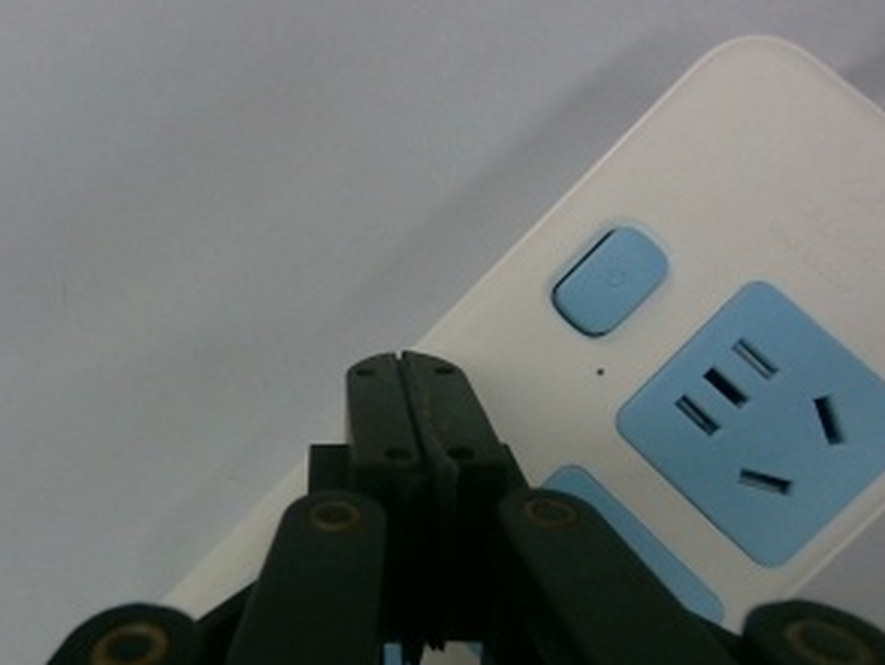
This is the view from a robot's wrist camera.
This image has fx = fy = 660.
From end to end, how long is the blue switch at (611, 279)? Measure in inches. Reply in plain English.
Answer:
The span of the blue switch at (611, 279) along its longest direction is 0.7 in.
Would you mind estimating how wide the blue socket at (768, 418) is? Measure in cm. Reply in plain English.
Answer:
The blue socket at (768, 418) is approximately 3.4 cm in width.
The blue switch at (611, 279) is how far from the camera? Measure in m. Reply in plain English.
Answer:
The blue switch at (611, 279) appears at a camera distance of 0.108 m.
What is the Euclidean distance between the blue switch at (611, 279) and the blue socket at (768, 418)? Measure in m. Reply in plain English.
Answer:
distance from the blue switch at (611, 279) to the blue socket at (768, 418) is roughly 0.033 m
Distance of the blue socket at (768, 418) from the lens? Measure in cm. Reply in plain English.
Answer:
Along the camera's viewing axis, the blue socket at (768, 418) is 10.4 cm out.
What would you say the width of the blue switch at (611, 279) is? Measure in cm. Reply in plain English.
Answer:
From the image, the width of the blue switch at (611, 279) is estimated at 1.2 cm.
